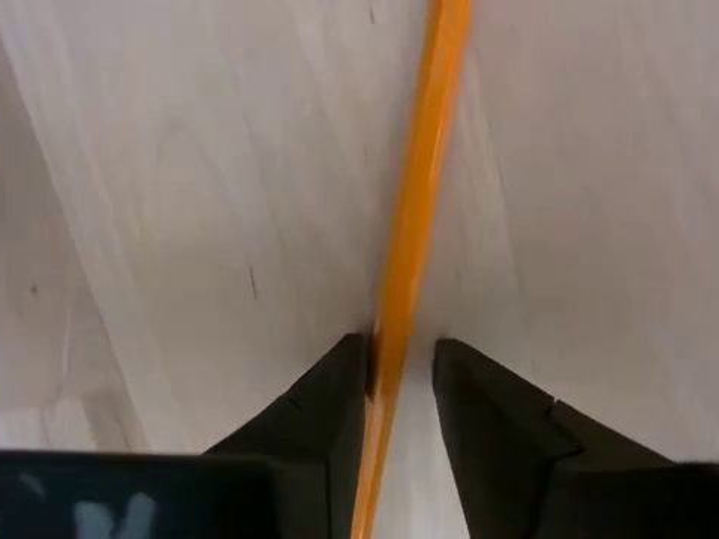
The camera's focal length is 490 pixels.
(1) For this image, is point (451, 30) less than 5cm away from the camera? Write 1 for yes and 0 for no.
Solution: 0
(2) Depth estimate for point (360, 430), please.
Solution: roughly 8.9cm
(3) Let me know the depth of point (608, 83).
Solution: roughly 9.1cm
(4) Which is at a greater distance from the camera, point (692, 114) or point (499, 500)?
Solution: point (692, 114)
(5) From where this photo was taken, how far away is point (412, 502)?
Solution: roughly 11.1cm
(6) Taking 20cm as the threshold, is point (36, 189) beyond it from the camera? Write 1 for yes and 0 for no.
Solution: 0
